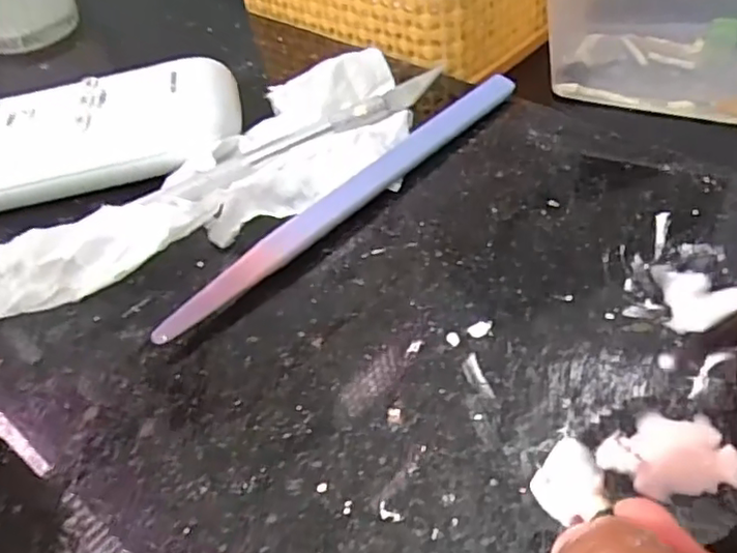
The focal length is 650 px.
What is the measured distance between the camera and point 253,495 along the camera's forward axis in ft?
0.42

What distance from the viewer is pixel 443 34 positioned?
0.24m

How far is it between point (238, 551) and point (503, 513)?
4.9 centimetres

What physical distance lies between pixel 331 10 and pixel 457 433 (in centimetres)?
19.7

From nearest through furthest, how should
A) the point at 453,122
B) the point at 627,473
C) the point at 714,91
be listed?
1. the point at 627,473
2. the point at 453,122
3. the point at 714,91

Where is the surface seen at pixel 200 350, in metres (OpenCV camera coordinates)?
(-0.040, 0.018, 0.156)

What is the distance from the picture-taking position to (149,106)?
0.671 feet

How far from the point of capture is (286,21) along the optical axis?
0.951 ft

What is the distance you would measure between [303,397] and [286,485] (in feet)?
0.07

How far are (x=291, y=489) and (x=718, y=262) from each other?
4.41 inches

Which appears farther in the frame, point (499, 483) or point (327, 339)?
point (327, 339)

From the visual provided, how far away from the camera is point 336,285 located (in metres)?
0.17

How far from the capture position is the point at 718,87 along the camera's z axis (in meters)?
0.24

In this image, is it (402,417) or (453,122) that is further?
(453,122)

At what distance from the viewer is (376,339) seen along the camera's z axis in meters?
0.15

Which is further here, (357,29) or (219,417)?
(357,29)

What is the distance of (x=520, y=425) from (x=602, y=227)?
0.213 feet

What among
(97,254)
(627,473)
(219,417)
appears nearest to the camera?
(627,473)

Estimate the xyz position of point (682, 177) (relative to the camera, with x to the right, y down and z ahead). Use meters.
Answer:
(0.086, -0.027, 0.179)

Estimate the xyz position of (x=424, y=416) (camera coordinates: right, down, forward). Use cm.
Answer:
(1.2, 2.9, 13.6)

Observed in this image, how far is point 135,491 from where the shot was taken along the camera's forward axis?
0.13 m

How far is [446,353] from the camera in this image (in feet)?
0.48

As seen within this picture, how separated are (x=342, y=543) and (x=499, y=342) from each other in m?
0.06
